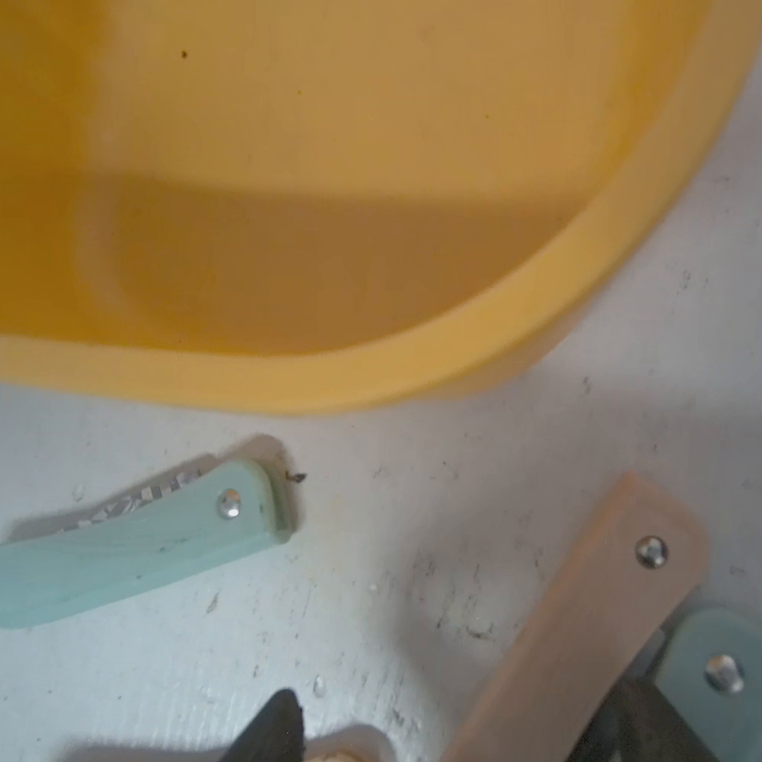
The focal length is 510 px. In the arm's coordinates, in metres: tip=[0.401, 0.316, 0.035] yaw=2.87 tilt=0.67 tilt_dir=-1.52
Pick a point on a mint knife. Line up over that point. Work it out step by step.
Mint knife: pixel (728, 677)
Where the gripper would land: (448, 687)
Gap right in the picture ≈ 0.053 m
Gap up in the picture ≈ 0.006 m
Picture right, in the arm's axes = (cos(yaw), sin(yaw)) = (cos(2.87), sin(2.87)) = (-0.963, 0.268)
Picture up, in the arm's axes = (-sin(yaw), cos(yaw)) = (-0.268, -0.963)
Move = gap right × picture right + gap up × picture up = 0.053 × (-0.963, 0.268) + 0.006 × (-0.268, -0.963) = (-0.053, 0.008) m
Goal = tip + move = (0.401, 0.316) + (-0.053, 0.008) = (0.348, 0.324) m
Distance to move = √((-0.053)² + 0.008²) = 0.054 m
Lined up to begin with (within 0.02 m)? 0.054 ≥ 0.02, so no
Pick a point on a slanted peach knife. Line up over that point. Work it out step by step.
Slanted peach knife: pixel (553, 662)
Where the gripper would land: (448, 687)
Gap right in the picture ≈ 0.022 m
Gap up in the picture ≈ 0.007 m
Picture right, in the arm's axes = (cos(yaw), sin(yaw)) = (cos(2.87), sin(2.87)) = (-0.963, 0.268)
Picture up, in the arm's axes = (-sin(yaw), cos(yaw)) = (-0.268, -0.963)
Move = gap right × picture right + gap up × picture up = 0.022 × (-0.963, 0.268) + 0.007 × (-0.268, -0.963) = (-0.023, -0.001) m
Goal = tip + move = (0.401, 0.316) + (-0.023, -0.001) = (0.378, 0.315) m
Distance to move = √((-0.023)² + (-0.001)²) = 0.023 m
Lined up to begin with (within 0.02 m)? 0.023 ≥ 0.02, so no
